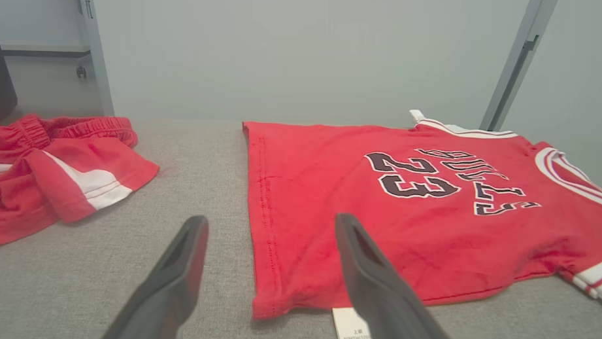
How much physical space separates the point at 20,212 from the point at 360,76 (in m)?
0.688

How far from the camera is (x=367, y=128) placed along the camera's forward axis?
0.486 metres

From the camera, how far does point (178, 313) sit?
75mm

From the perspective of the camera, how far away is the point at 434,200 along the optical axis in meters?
0.320

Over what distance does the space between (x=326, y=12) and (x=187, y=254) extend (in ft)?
2.295

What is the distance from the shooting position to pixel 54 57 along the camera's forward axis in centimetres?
234.4

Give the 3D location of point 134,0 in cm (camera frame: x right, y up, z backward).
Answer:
(-32.6, 33.2, -61.6)

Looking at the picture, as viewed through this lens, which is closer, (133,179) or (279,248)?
(279,248)

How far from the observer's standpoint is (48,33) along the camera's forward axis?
2.284 m

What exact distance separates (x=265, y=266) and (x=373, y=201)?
0.128m

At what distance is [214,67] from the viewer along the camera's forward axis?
0.709m

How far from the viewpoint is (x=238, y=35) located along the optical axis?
0.682 metres

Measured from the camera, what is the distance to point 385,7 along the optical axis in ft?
2.288

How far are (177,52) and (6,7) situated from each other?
256.3 cm

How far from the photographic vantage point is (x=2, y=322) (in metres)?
0.179

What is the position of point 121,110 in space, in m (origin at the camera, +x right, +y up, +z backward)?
(-0.414, 0.137, -0.724)

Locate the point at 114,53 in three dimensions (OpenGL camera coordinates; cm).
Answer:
(-39.6, 24.5, -66.2)

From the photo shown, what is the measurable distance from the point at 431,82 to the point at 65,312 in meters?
0.817

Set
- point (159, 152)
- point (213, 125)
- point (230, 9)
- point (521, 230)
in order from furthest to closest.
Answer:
point (230, 9), point (213, 125), point (159, 152), point (521, 230)

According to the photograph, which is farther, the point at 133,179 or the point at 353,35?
the point at 353,35

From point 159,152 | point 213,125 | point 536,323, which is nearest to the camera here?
point 536,323

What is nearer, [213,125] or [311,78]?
[213,125]

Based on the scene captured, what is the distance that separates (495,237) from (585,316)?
3.05 inches
